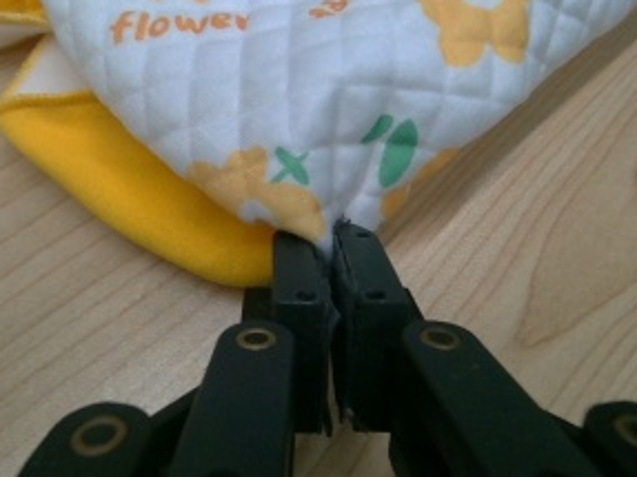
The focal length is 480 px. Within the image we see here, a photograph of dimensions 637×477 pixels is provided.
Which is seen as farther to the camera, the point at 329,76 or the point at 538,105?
the point at 538,105

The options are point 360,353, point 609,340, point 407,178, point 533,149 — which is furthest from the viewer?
point 533,149

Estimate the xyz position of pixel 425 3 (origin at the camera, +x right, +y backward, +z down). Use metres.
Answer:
(0.021, -0.096, -0.046)

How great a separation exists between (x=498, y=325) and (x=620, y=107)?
8.1cm

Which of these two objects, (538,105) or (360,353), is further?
(538,105)

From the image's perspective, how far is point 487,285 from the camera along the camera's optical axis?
0.12 m

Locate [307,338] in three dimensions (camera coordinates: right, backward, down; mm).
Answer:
(-2, -75, 15)

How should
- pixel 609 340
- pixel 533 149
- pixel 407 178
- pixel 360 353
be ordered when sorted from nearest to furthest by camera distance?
1. pixel 360 353
2. pixel 407 178
3. pixel 609 340
4. pixel 533 149

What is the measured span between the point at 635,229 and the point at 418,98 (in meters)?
0.08

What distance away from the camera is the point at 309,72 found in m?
0.09

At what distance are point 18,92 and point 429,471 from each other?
115 millimetres

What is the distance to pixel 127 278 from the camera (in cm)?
11.4

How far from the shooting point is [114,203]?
0.11 m

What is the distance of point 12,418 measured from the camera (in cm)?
9.8

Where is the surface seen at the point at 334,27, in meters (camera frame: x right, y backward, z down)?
(0.003, -0.094, -0.041)

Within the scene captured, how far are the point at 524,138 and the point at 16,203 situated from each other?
0.14 m

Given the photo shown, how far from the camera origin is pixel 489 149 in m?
0.14

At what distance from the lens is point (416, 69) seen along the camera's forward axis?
9.4 cm

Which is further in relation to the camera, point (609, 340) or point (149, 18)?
point (609, 340)

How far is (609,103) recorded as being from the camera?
150 millimetres

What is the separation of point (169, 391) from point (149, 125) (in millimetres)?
57

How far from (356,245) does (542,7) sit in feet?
0.21

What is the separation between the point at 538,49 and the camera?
0.10 m
